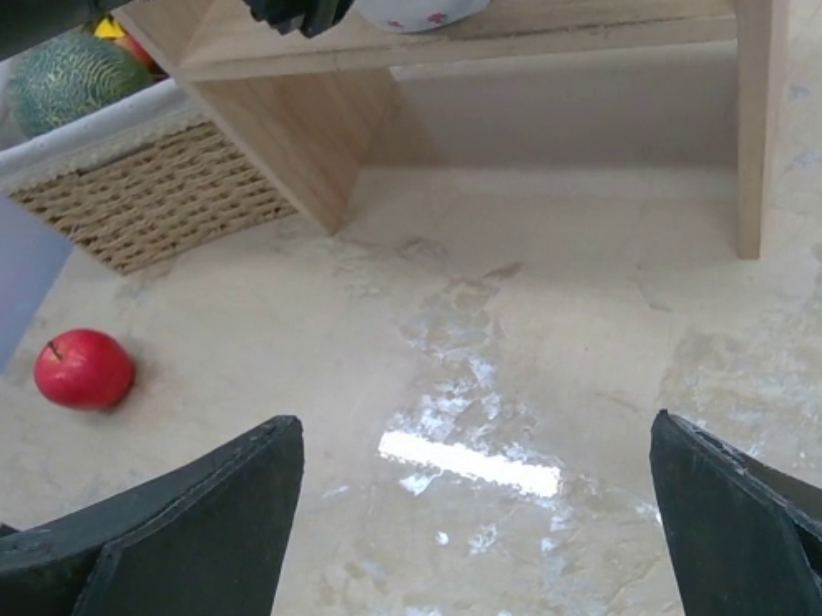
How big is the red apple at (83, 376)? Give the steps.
Actual span ~ 7.4 cm
Opposite edges: (83, 329), (83, 409)
Apparent span = 409 - 329 = 80 px
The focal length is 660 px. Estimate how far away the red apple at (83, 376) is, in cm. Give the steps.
Depth = focal length * actual span / apparent span = 660 * 7.4 / 80 = 61.0 cm
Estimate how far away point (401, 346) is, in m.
0.555
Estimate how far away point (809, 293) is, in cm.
45.5
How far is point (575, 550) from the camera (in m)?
0.437
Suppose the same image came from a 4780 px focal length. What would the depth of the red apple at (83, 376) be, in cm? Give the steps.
Depth = focal length * actual span / apparent span = 4780 * 7.4 / 80 = 442.1 cm
